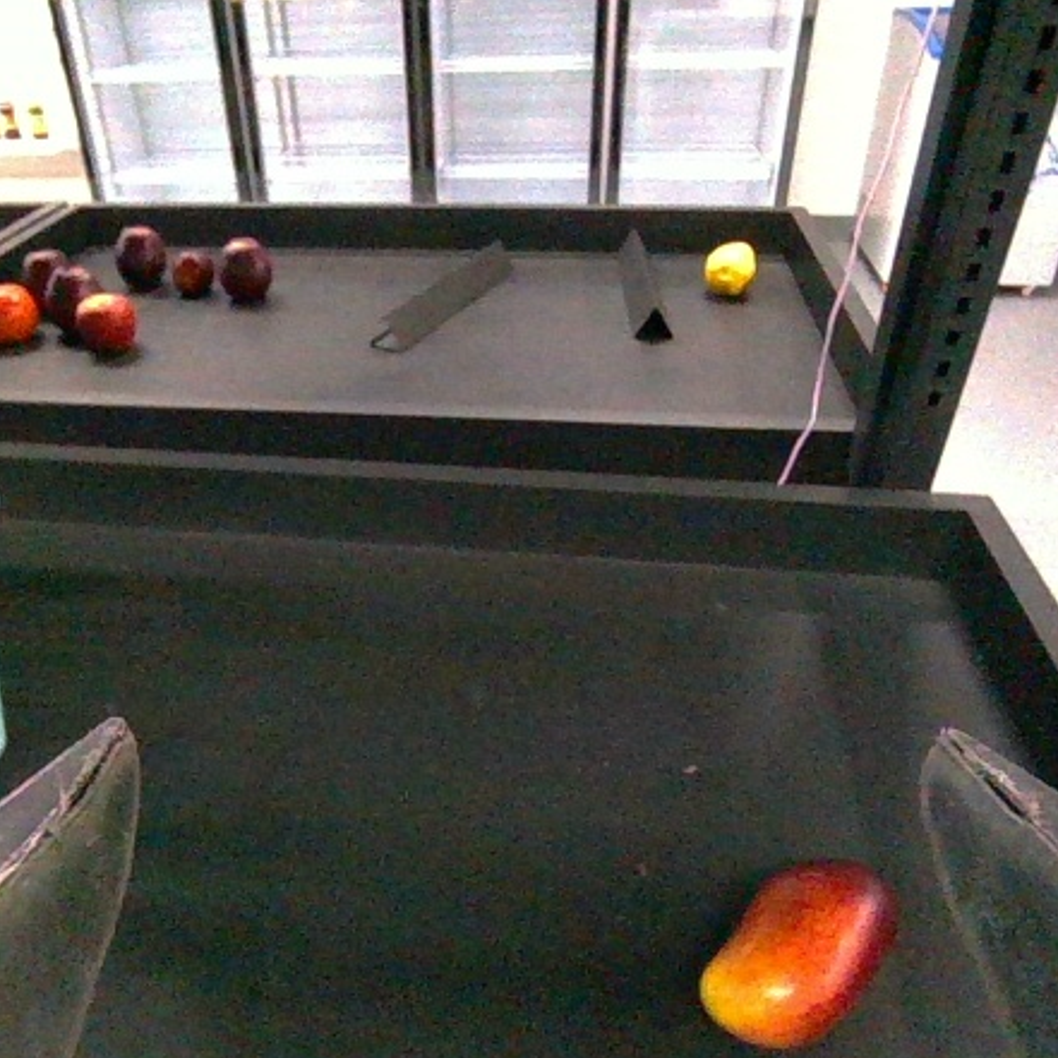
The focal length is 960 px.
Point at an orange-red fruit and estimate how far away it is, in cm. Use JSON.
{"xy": [816, 932], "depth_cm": 45.6}
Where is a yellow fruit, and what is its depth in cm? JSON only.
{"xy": [730, 269], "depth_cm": 130.2}
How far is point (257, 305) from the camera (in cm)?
134.1
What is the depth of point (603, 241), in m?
1.483
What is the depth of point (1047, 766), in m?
0.589
